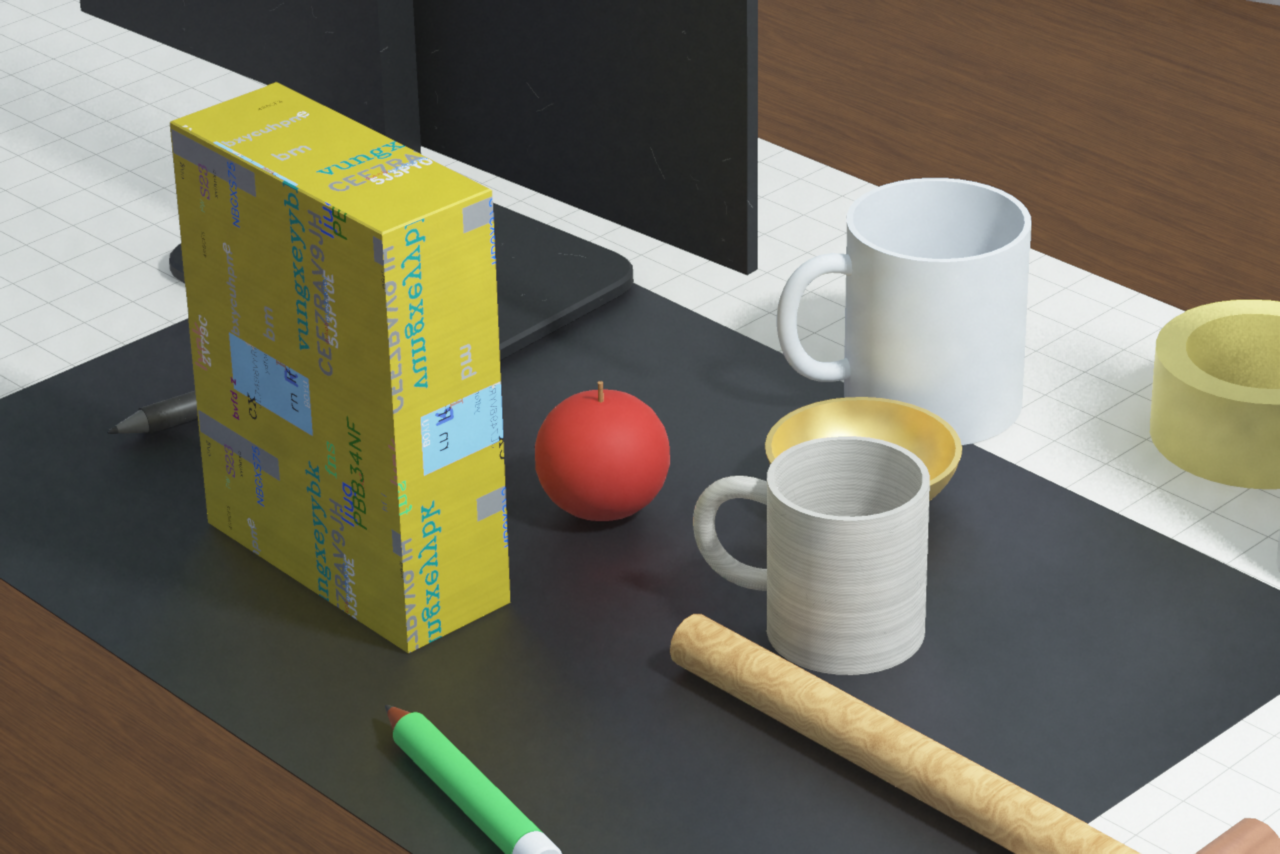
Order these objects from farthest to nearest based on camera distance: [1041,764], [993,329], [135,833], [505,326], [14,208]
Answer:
1. [135,833]
2. [14,208]
3. [505,326]
4. [993,329]
5. [1041,764]

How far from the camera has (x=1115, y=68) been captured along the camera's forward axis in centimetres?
378.0

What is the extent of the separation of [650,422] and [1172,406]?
26.1cm

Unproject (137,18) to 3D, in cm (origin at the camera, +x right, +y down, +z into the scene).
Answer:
(-28.5, -23.2, 190.8)

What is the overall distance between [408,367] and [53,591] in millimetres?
235

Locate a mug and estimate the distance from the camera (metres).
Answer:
[835,564], 1.477 metres

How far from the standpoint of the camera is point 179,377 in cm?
175.0

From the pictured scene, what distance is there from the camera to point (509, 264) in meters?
1.831

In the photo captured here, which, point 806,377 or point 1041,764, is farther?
point 806,377

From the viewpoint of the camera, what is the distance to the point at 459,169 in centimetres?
195.8

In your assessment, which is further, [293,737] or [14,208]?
[14,208]

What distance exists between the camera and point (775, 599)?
59.48 inches

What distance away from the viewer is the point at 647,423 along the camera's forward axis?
5.243ft

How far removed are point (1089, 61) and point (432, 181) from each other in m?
2.434

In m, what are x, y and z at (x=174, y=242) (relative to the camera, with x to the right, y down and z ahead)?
(-0.261, -0.104, 1.884)

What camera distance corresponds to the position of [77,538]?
1.616 meters

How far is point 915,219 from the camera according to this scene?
1.709 metres

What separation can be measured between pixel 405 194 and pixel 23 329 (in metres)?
0.423

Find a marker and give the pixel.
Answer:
(467,785)
